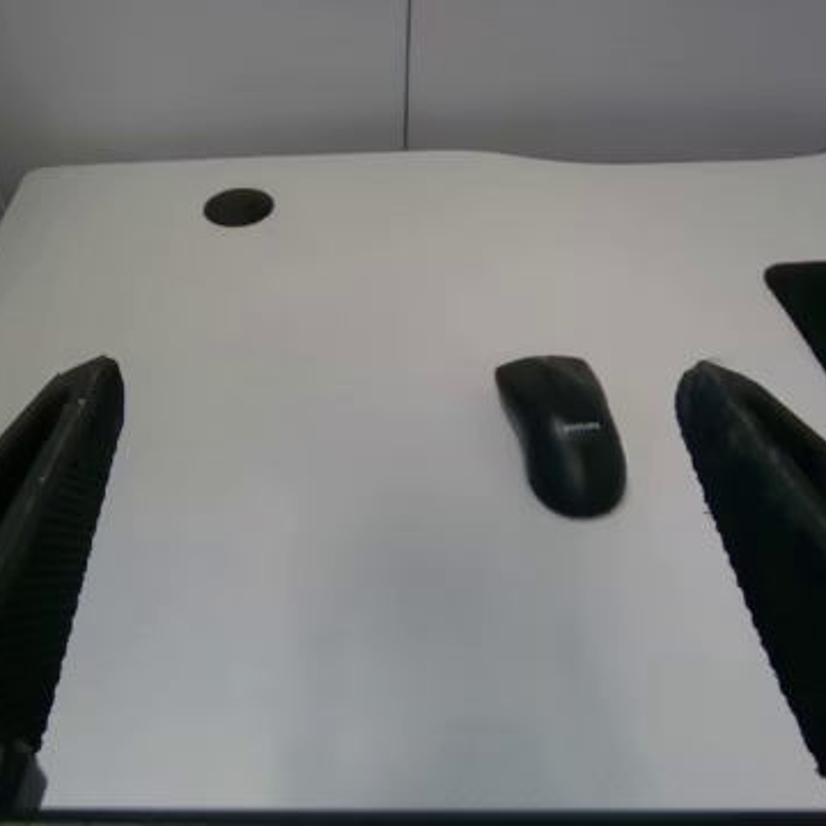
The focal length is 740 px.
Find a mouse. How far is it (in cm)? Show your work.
Position in the image: (549, 388)
Edges: (539, 357), (593, 518)
Size in pixels = sqrt((593 - 539)^2 + (518 - 357)^2) = 170 px
Actual size ≈ 10.2 cm
Depth = focal length * actual size / size in pixels = 740 * 10.2 / 170 = 44.4 cm
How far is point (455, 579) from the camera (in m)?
0.380
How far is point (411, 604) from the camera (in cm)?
37.0
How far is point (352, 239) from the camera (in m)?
0.587
